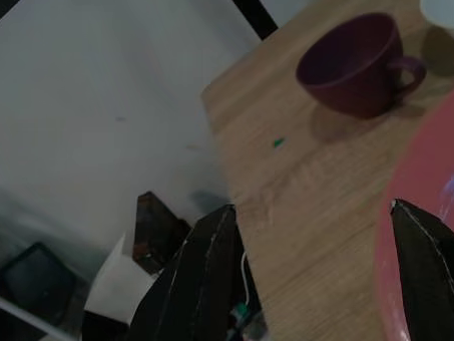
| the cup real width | 81 mm |
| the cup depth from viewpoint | 391 mm |
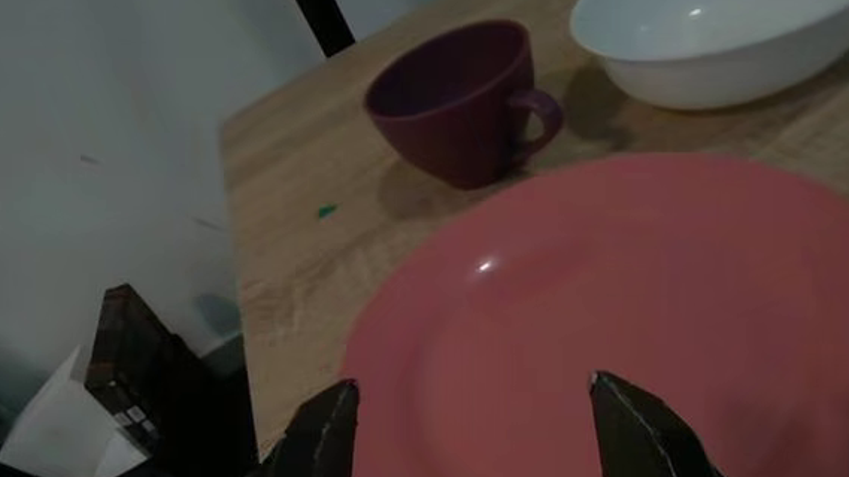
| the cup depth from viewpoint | 313 mm |
